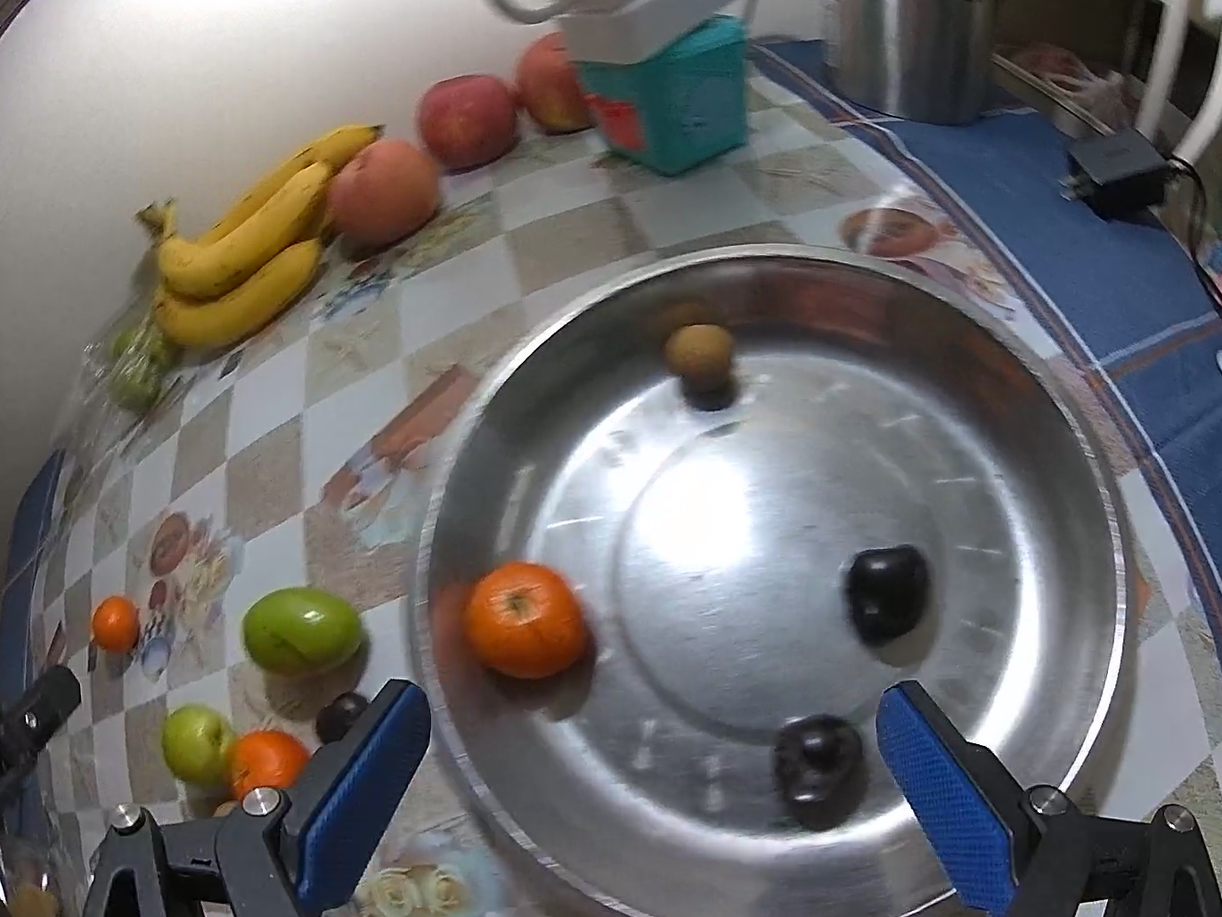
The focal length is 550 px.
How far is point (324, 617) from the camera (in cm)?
17.1
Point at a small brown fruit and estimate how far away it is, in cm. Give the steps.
Position in the image: (697, 353)
Edge pixels: (664, 358), (731, 358)
Apparent size = 731 - 664 = 67 px
Physical size: about 2.4 cm
Distance = focal length * physical size / apparent size = 550 * 2.4 / 67 = 19.7 cm
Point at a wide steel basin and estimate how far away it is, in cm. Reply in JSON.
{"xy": [1089, 489], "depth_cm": 13.4}
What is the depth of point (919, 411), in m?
0.182
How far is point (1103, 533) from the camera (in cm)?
12.8
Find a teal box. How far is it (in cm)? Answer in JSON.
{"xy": [680, 93], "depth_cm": 20.8}
